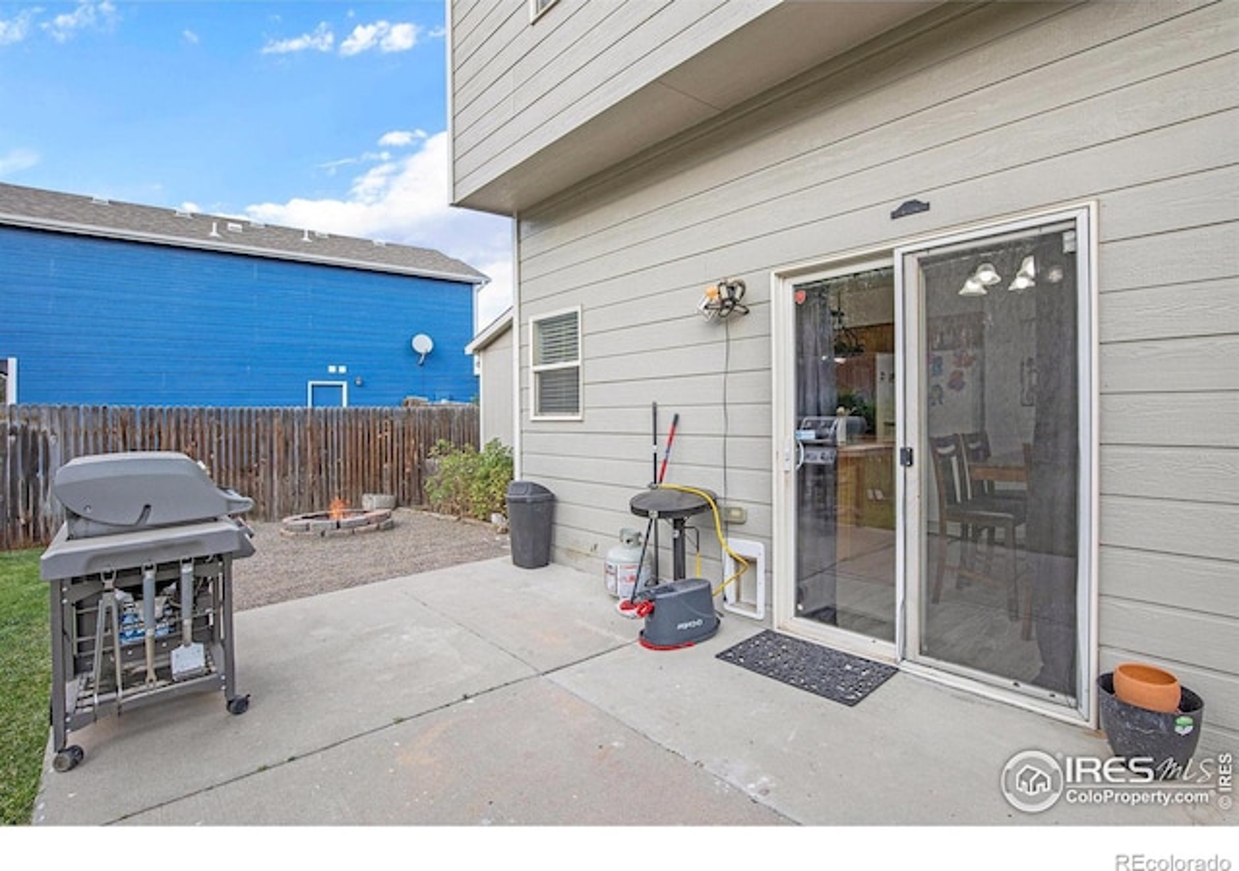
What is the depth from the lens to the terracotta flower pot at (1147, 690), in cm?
214.8
